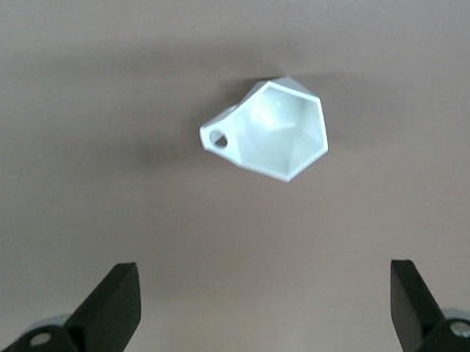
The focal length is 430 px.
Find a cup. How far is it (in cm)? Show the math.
Pixel: (274, 129)
Endpoints: (233, 163), (318, 98)
Apparent size = sqrt((318 - 233)^2 + (163 - 98)^2) = 107 px
Physical size ≈ 9.6 cm
Depth = focal length * physical size / apparent size = 430 * 9.6 / 107 = 38.6 cm
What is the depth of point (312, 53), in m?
0.436
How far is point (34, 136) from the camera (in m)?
0.448
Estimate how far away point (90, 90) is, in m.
0.436
